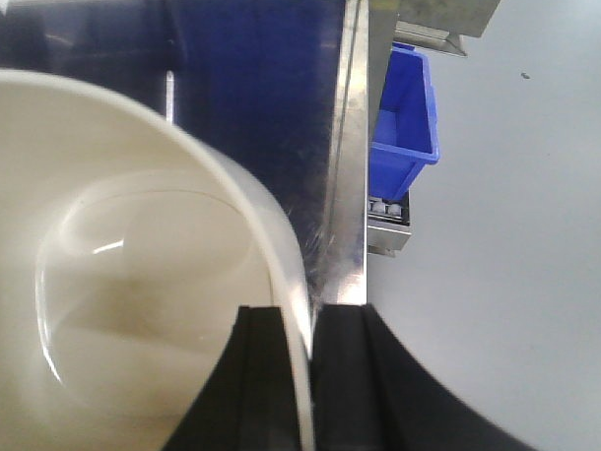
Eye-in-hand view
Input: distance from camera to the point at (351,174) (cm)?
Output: It's roughly 38.6cm from the lens.
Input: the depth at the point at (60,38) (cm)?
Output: Looks like 50.3cm.
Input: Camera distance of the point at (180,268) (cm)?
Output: Approximately 18.2cm.
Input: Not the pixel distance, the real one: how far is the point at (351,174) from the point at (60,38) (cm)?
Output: Estimated: 34.6cm.
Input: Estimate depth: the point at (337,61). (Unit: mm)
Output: 478mm, roughly.
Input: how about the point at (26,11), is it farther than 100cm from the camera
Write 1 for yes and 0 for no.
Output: 0
